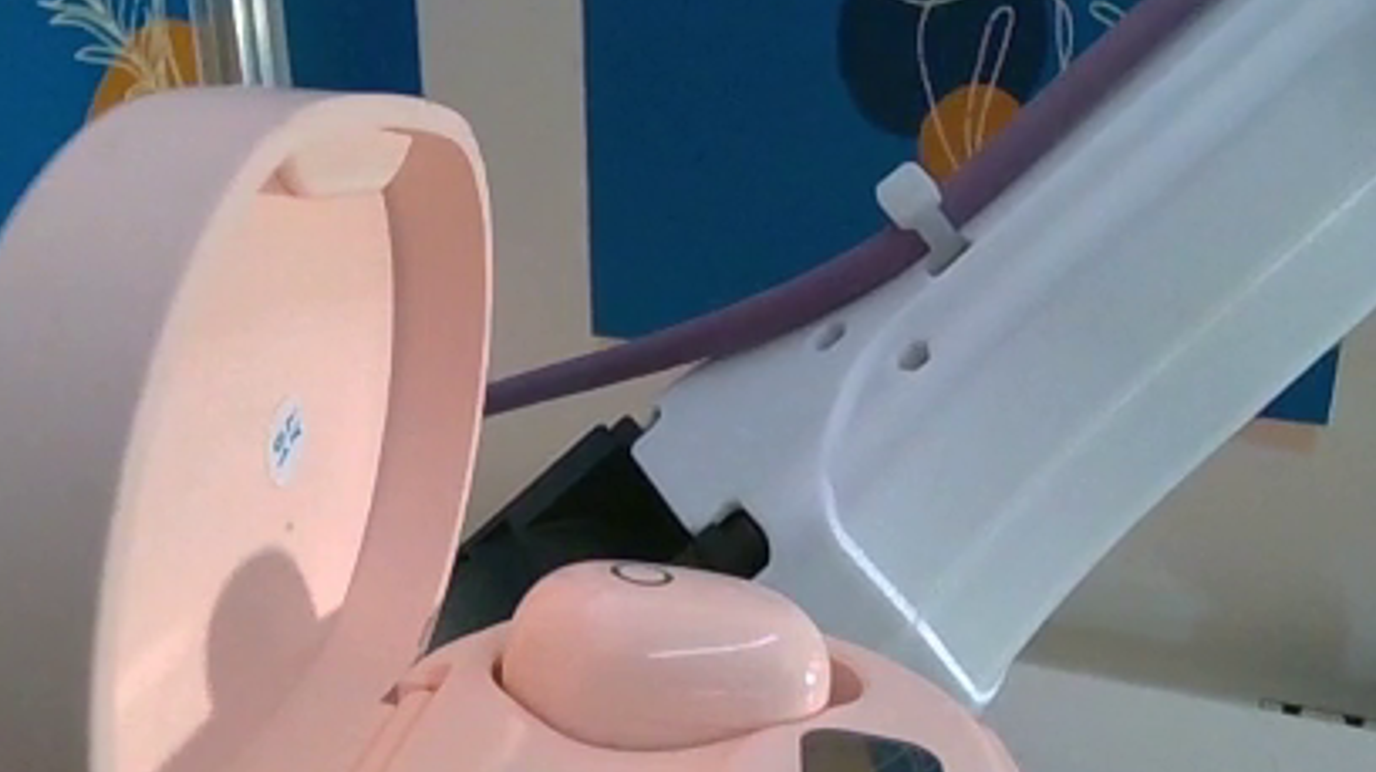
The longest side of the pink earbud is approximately 22 mm.
